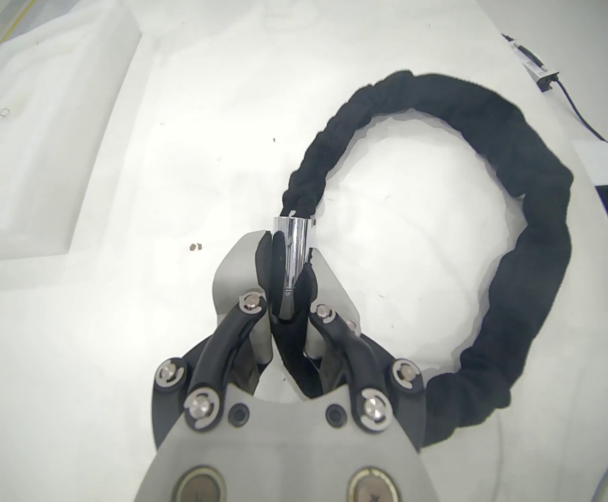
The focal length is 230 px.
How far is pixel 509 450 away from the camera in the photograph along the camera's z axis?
0.10m

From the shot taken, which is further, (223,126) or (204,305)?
(223,126)

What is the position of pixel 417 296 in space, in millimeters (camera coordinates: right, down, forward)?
(74, 24, 132)

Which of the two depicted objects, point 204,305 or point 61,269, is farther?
point 61,269

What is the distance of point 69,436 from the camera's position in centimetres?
12.9

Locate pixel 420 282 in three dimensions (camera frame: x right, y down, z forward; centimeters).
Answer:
(7.7, 1.6, 13.4)

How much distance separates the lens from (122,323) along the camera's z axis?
0.488 ft

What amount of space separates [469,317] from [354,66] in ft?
0.73

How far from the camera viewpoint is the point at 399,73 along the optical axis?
6.04 inches

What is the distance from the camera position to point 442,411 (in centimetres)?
9.7

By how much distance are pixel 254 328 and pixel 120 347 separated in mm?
119

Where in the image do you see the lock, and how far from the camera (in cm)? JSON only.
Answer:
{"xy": [523, 190], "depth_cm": 13.6}

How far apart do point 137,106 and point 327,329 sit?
0.28 meters

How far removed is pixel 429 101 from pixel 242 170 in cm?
14.7

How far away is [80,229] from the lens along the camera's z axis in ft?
0.58

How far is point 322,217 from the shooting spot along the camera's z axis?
0.16 meters

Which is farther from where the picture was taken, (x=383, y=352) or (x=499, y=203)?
(x=499, y=203)

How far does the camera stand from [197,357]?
77 millimetres
